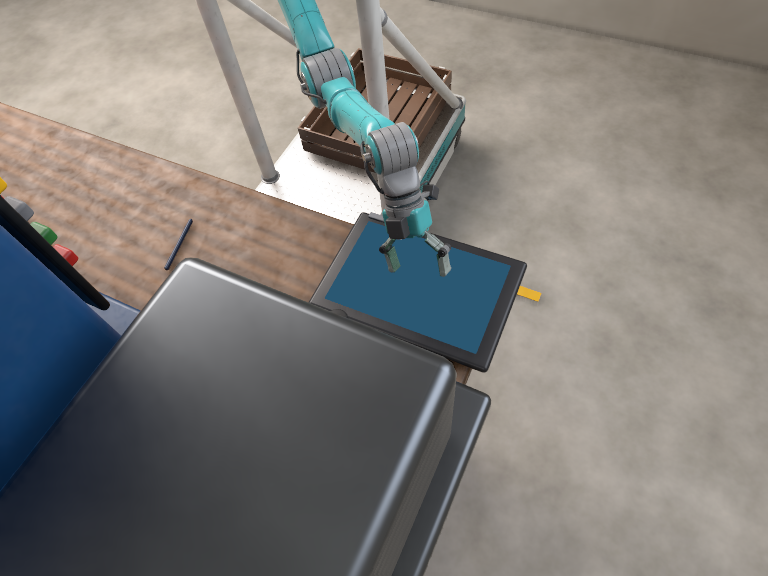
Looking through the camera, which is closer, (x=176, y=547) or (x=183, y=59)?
(x=176, y=547)

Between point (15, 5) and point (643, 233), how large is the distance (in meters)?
3.845

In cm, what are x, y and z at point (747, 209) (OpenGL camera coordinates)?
(145.3, 31.4, -218.5)

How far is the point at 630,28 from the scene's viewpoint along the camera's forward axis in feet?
8.920

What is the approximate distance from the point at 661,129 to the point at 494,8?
1.145 meters

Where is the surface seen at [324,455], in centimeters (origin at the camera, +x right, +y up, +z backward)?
(-6.8, -19.2, -62.7)

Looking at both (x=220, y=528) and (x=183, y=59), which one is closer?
(x=220, y=528)

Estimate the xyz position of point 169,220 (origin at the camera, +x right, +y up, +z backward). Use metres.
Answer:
(-0.496, 0.156, -1.263)

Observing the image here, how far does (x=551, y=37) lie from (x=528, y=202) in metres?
1.121

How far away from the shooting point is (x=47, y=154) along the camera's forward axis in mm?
1410

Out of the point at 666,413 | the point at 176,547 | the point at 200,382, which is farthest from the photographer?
the point at 666,413

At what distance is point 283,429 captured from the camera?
2.121 ft

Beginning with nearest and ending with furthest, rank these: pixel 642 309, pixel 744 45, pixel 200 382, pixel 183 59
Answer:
pixel 200 382, pixel 642 309, pixel 744 45, pixel 183 59

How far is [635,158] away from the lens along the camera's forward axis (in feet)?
7.766

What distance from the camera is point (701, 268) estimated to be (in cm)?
206.2

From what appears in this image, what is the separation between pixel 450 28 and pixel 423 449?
280.8cm

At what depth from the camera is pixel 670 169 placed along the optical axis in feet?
7.614

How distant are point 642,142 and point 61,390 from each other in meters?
2.410

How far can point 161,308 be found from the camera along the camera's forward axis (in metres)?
0.747

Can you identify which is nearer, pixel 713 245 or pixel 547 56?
pixel 713 245

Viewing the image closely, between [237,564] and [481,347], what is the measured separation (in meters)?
0.586

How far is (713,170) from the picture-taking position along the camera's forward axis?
2.301 metres

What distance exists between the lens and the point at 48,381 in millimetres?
790
